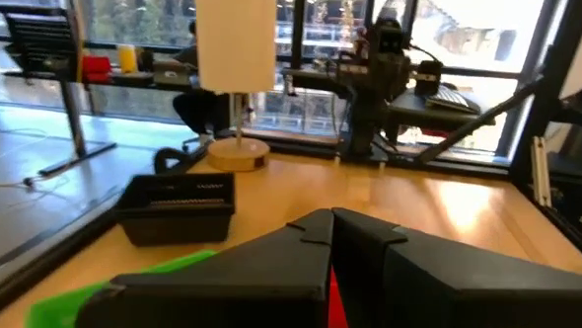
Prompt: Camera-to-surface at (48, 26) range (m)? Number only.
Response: 2.03

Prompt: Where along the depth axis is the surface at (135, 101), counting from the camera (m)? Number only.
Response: 3.99

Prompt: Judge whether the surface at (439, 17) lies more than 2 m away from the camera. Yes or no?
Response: Yes

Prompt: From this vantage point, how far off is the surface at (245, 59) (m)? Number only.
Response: 0.62

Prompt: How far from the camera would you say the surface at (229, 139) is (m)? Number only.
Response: 0.79

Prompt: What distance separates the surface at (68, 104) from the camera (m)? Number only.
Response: 2.78

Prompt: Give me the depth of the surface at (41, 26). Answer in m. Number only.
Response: 2.03

